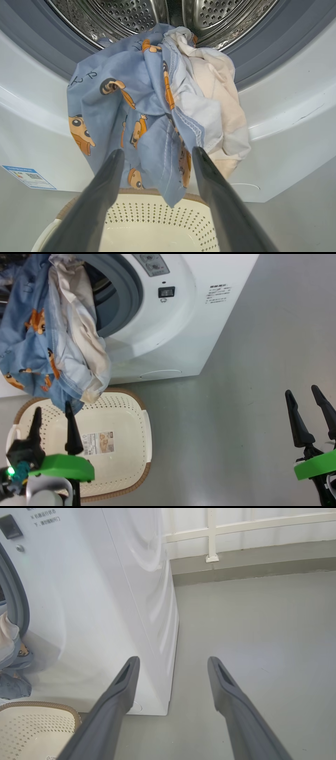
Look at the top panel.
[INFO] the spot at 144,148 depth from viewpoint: 13.1 cm
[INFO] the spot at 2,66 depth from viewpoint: 18.0 cm
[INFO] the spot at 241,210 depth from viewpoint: 6.5 cm
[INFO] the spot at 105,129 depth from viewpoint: 16.5 cm
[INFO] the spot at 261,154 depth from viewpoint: 26.2 cm
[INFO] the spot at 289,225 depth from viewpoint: 43.0 cm
